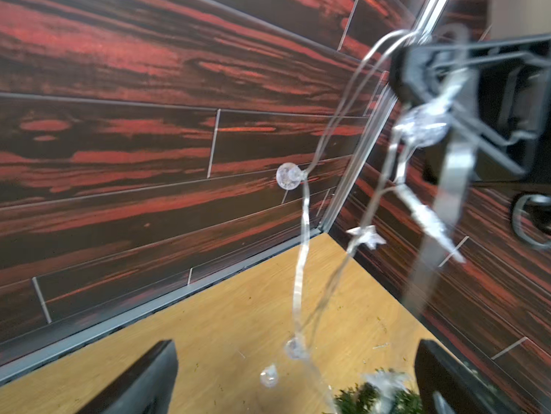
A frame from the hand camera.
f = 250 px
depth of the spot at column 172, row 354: 3.8 inches
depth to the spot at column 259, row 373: 18.5 inches
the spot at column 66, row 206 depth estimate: 11.8 inches
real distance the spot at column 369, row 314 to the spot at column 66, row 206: 26.2 inches
